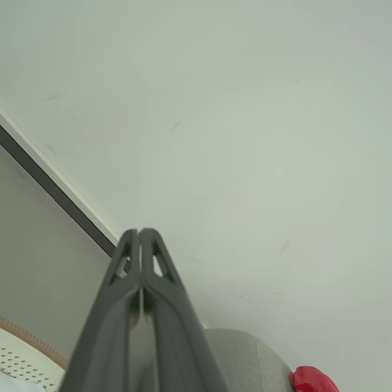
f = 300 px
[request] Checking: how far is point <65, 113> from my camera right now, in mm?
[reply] 567 millimeters
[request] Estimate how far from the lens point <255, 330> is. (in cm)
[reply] 102 centimeters
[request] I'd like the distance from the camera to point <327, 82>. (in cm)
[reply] 56 centimeters
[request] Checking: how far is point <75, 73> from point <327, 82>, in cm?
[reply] 44 centimeters
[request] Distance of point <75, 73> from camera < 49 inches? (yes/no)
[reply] yes
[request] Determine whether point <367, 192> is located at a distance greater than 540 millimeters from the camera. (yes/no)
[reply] yes
